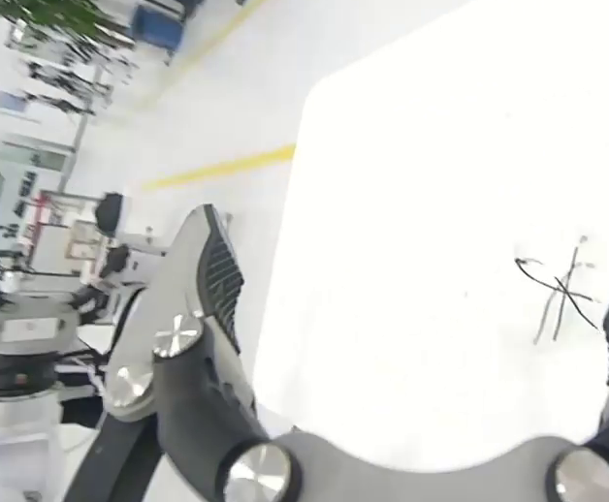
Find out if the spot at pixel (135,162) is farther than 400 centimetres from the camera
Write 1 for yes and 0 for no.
1
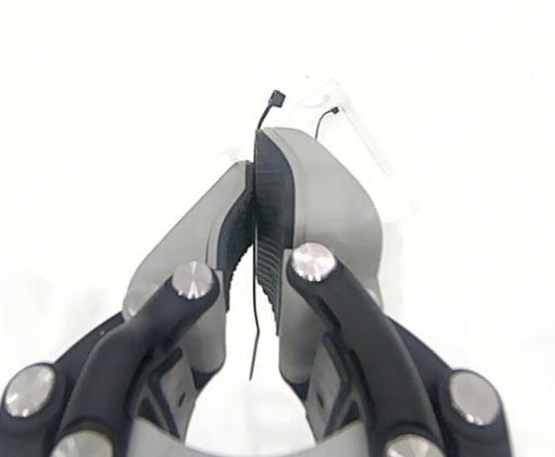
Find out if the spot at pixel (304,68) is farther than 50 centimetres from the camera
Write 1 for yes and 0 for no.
0
